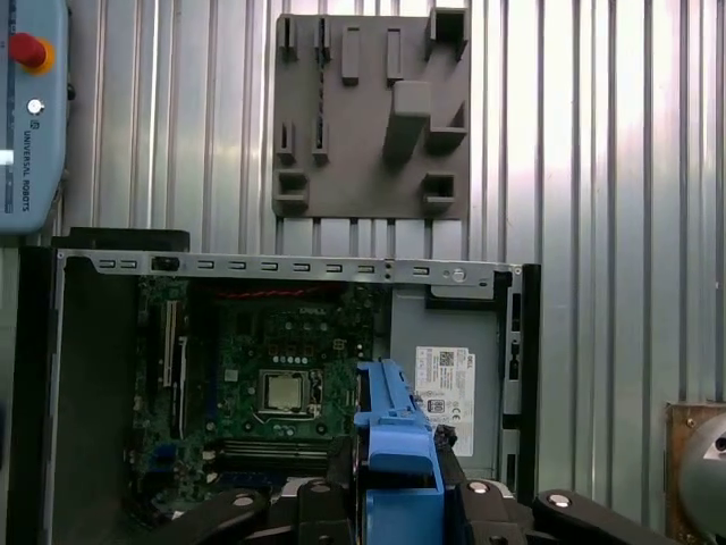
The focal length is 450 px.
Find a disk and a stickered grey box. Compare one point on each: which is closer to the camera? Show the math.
Disk: at (391, 436), depth ≈ 12.9 cm
Stickered grey box: at (448, 376), depth ≈ 32.0 cm
Depths: 12.9 < 32.0
Answer: disk
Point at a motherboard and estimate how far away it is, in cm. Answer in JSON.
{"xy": [273, 387], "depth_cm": 45.4}
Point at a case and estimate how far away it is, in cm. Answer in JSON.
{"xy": [285, 269], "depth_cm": 30.7}
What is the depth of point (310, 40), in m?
0.472
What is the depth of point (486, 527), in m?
0.093
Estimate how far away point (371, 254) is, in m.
0.477
